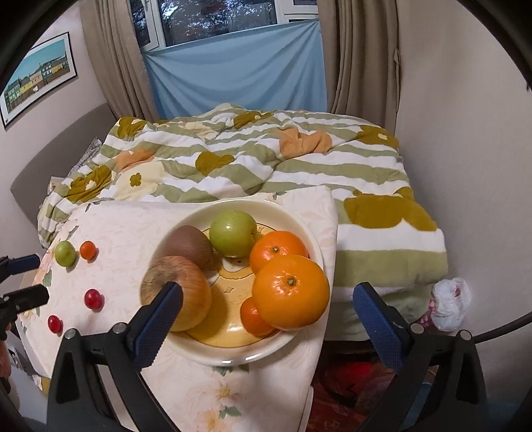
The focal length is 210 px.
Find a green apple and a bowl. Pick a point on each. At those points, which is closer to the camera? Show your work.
Green apple: at (233, 230), depth ≈ 21.1 cm
Bowl: at (268, 213), depth ≈ 25.5 cm
Comparison: 21.1 < 25.5
Answer: green apple
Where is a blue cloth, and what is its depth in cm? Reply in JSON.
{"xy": [268, 68], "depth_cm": 105.2}
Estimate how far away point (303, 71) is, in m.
1.032
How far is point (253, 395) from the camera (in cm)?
14.2
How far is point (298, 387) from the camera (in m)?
0.137
